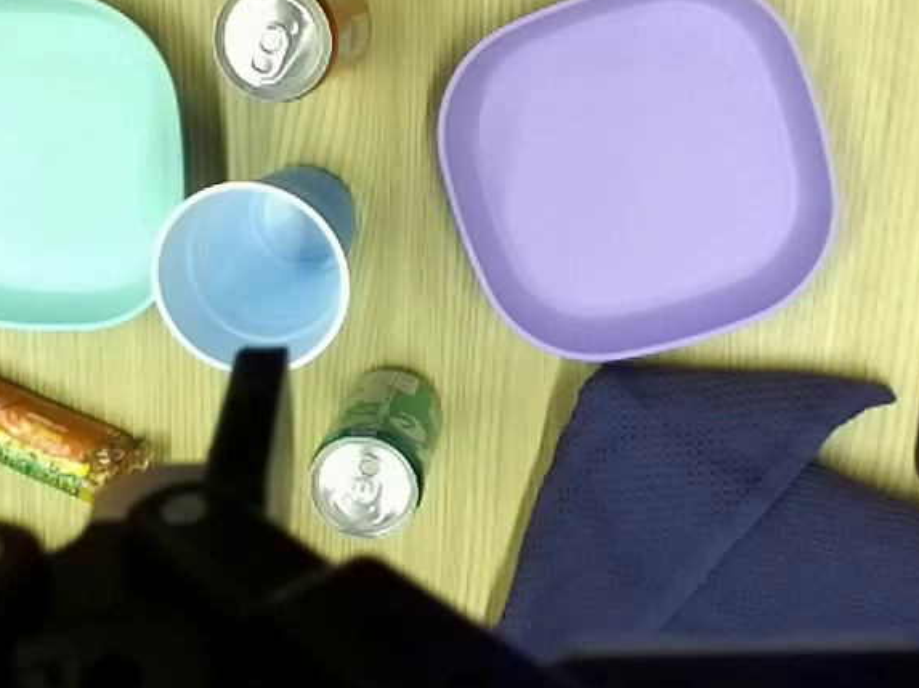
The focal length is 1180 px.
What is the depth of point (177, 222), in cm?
54.0
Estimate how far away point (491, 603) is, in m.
0.688
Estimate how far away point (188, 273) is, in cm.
55.9
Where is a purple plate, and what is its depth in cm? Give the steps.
Pixel: (637, 170)
Edge pixels: (458, 227), (817, 108)
Apparent size = sqrt((817 - 458)^2 + (227 - 108)^2) = 378 px
Real size ≈ 18.5 cm
Distance from the camera = focal length * real size / apparent size = 1180 * 18.5 / 378 = 57.8 cm
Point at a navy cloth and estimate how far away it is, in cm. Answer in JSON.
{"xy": [708, 539], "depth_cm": 61.4}
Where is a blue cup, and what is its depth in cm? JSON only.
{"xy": [252, 242], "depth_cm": 60.7}
